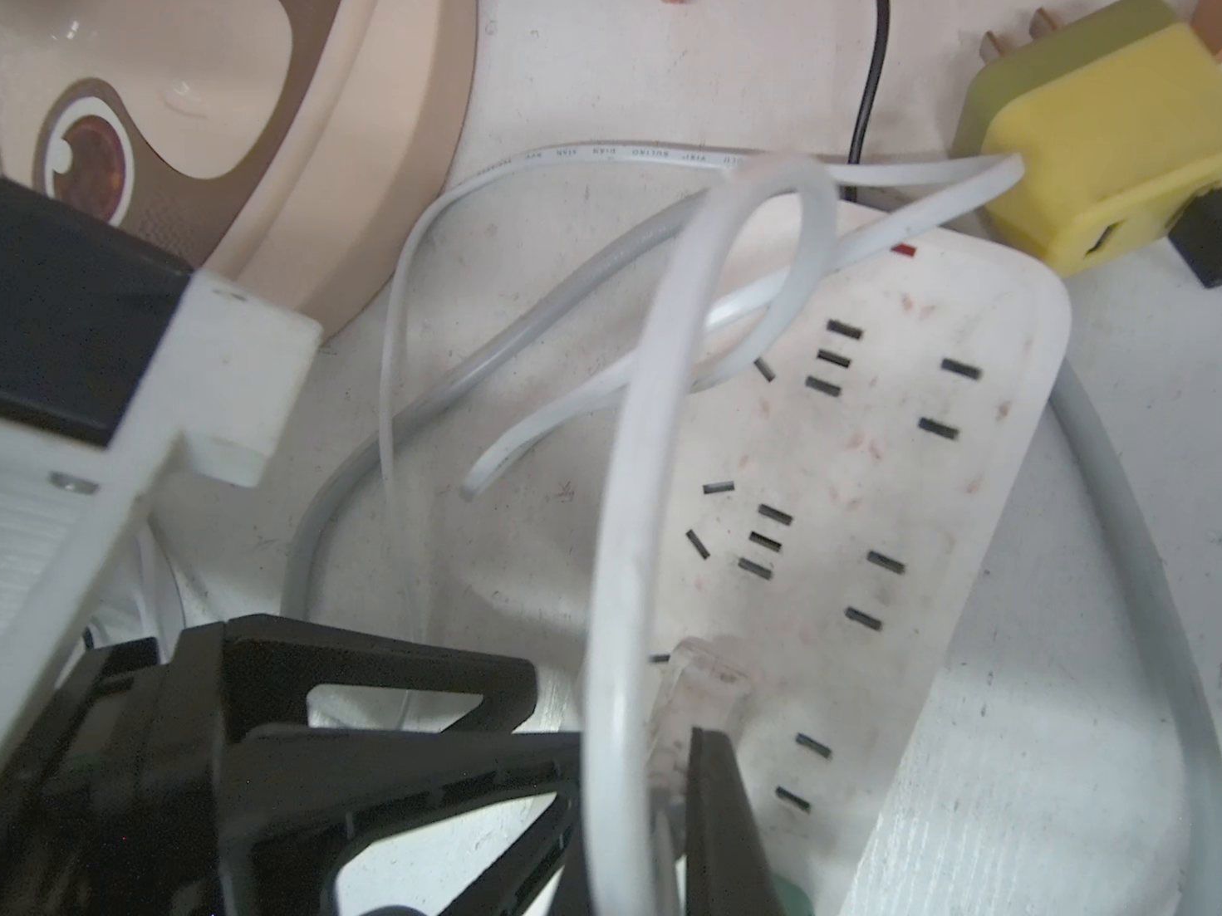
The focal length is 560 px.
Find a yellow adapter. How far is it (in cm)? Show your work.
Position in the image: (1109, 134)
Edge pixels: (1055, 30), (1160, 238)
Size in pixels = √((1160 - 1055)² + (238 - 30)²) = 233 px
Actual size ≈ 4.8 cm
Distance from the camera = focal length · actual size / size in pixels = 560 · 4.8 / 233 = 11.5 cm
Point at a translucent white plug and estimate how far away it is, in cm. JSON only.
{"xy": [695, 691], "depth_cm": 12.6}
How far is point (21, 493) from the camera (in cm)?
8.3
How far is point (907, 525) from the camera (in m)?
0.126
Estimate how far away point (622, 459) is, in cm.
6.3
